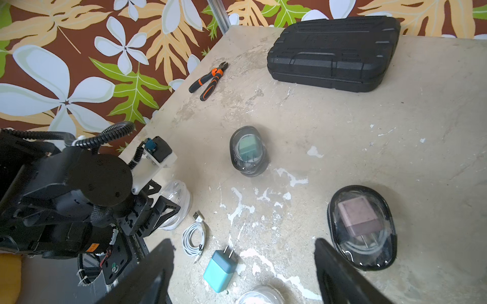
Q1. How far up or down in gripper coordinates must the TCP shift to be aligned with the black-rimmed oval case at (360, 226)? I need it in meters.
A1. 0.10 m down

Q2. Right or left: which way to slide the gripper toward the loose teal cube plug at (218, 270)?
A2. Left

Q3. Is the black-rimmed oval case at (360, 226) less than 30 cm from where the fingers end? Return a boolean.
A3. True

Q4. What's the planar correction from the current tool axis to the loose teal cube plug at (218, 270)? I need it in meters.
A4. 0.04 m left; 0.21 m down

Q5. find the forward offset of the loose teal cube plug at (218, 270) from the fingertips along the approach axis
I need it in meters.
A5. About 0.11 m

